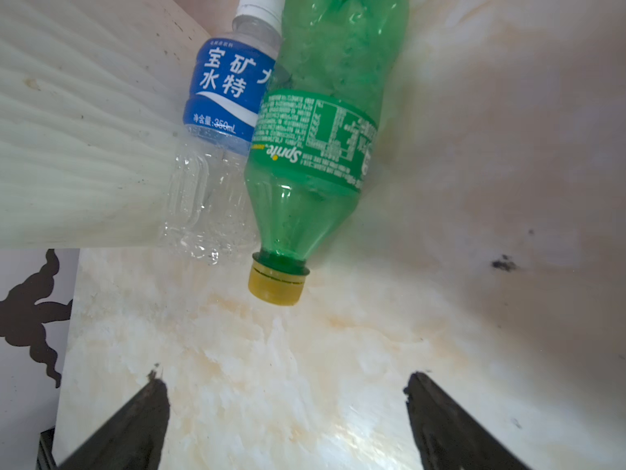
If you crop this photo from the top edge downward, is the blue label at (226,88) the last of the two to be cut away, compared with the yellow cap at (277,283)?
no
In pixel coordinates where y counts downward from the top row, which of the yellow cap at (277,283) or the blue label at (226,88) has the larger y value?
the yellow cap
